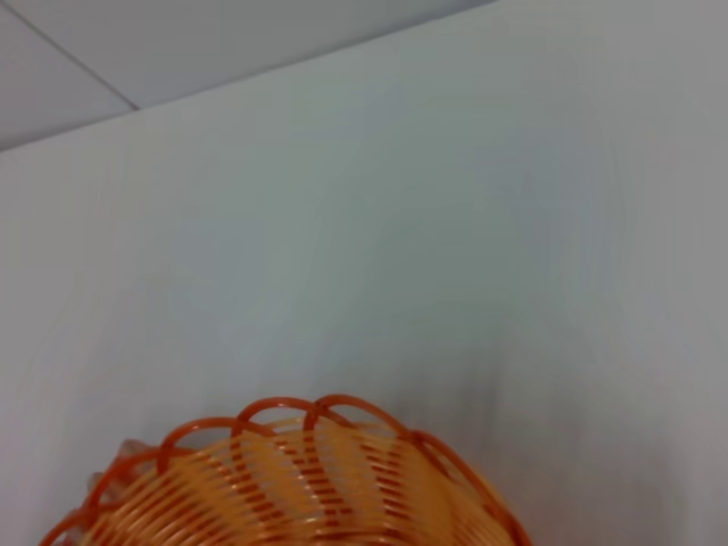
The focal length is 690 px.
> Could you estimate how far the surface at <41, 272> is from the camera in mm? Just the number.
457
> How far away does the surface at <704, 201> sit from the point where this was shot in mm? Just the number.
242
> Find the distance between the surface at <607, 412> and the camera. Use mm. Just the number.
229
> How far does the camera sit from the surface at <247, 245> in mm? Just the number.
361
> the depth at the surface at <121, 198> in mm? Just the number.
444
